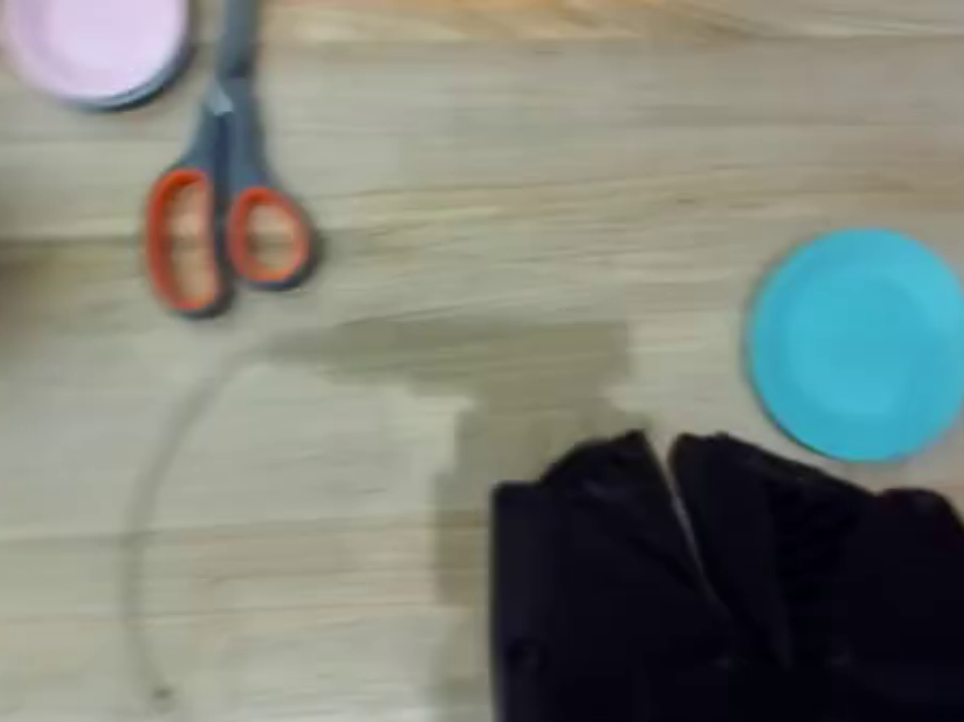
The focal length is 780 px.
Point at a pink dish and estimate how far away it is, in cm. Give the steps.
Location: (97, 43)
Endpoints: (9, 55), (189, 55)
Apparent size = 189 - 9 = 180 px
Real size ≈ 8.0 cm
Depth = focal length * real size / apparent size = 780 * 8.0 / 180 = 34.7 cm
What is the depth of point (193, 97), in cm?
37.6
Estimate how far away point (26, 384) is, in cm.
36.6
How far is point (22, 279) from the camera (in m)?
0.37
